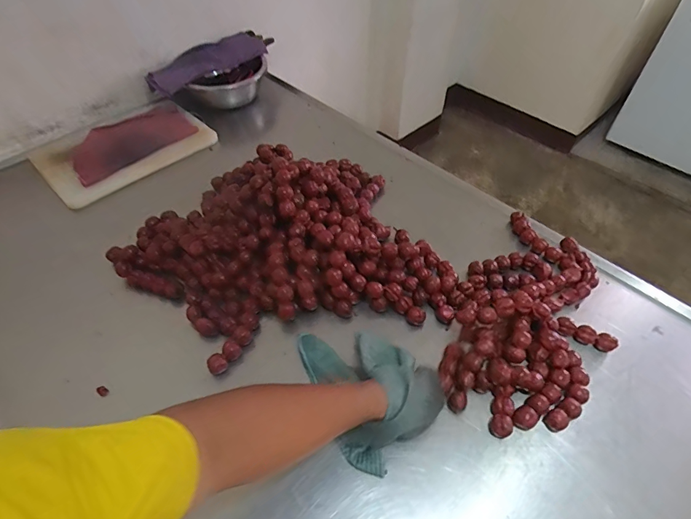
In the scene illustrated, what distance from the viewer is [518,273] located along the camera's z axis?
2.848 ft

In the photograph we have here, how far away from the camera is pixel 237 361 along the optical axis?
77.6cm

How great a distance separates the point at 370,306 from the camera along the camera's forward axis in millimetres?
841

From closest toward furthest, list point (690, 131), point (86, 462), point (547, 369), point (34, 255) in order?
1. point (86, 462)
2. point (547, 369)
3. point (34, 255)
4. point (690, 131)

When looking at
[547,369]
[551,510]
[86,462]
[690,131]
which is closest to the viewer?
[86,462]

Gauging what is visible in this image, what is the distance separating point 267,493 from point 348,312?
1.127 ft

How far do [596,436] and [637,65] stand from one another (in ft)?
7.366

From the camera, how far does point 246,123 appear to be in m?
1.254

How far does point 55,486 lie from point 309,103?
1213mm

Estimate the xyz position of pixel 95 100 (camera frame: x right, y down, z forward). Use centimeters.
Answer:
(-67.2, -42.7, 110.5)

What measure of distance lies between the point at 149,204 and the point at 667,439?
120.3cm

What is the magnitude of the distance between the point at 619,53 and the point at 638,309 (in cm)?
185.6

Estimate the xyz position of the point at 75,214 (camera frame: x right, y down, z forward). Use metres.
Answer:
(-0.657, -0.110, 1.002)

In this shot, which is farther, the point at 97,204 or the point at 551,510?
the point at 97,204

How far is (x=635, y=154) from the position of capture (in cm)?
226.4

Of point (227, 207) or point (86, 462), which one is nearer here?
point (86, 462)

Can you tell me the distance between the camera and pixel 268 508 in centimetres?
59.3

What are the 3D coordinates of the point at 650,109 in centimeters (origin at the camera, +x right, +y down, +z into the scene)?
(156.1, -76.7, 210.5)

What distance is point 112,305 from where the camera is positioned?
82.8cm

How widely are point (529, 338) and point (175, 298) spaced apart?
67.3 cm

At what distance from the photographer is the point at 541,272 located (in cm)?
86.0

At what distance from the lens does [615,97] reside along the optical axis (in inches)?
88.85

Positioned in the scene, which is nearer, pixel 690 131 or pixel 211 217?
pixel 211 217
